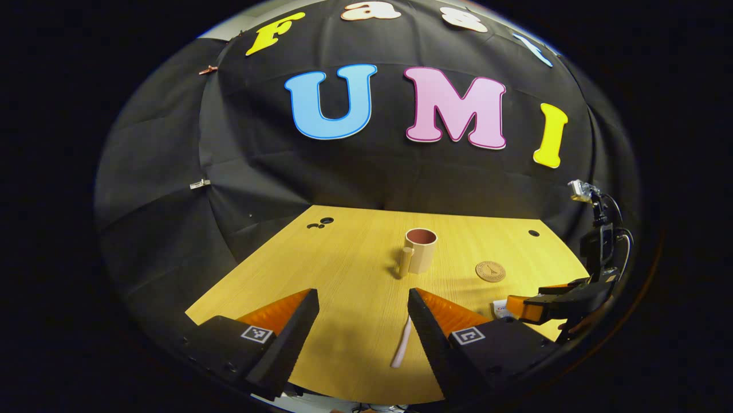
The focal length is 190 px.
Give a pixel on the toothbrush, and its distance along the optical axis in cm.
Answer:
(402, 345), 22.6 cm

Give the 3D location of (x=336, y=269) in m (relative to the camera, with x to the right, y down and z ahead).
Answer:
(-0.074, 0.171, 0.441)

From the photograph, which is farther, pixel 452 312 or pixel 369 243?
pixel 369 243

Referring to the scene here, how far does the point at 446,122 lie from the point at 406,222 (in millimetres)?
422

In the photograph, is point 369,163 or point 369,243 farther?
point 369,163

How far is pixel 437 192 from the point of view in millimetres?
637

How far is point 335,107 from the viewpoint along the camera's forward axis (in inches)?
20.10

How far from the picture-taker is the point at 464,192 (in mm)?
609

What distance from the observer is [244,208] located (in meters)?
0.672

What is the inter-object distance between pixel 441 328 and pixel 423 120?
1.918 ft

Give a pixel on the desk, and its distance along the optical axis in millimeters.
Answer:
(343, 269), 438 millimeters

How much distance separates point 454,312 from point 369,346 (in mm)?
240

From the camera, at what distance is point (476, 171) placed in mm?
543

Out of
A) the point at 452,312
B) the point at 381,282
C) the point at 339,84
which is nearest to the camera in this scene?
the point at 452,312

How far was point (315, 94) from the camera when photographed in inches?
19.27

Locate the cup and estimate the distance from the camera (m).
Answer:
(421, 258), 0.396 m

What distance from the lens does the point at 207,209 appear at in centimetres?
54.3

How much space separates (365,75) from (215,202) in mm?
786

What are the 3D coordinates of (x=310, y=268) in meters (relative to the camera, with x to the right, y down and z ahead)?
(-0.143, 0.171, 0.439)

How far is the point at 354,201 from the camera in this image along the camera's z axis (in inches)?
29.06
